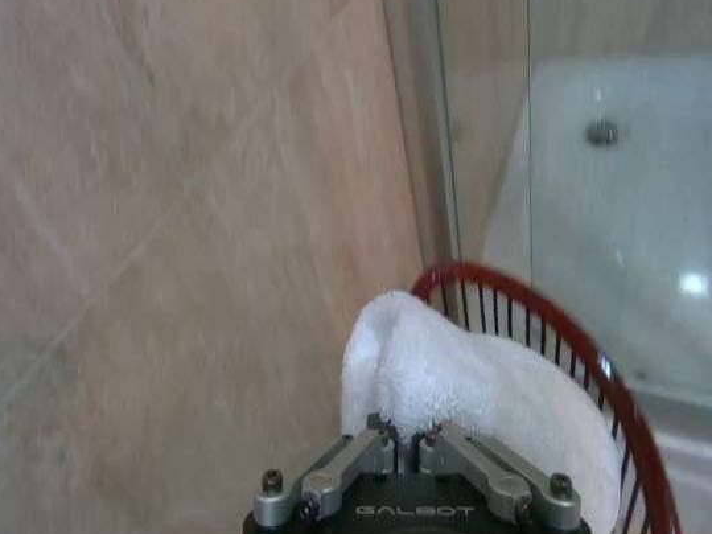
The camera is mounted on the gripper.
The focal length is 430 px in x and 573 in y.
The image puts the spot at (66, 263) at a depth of eighteen centimetres.
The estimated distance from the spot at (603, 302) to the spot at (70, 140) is forty-six centimetres.
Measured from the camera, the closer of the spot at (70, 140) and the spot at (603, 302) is the spot at (70, 140).
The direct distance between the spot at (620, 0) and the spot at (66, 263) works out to forty-three centimetres.
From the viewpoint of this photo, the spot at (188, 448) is twenty-four centimetres away.
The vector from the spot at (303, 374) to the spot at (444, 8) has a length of twenty-five centimetres.
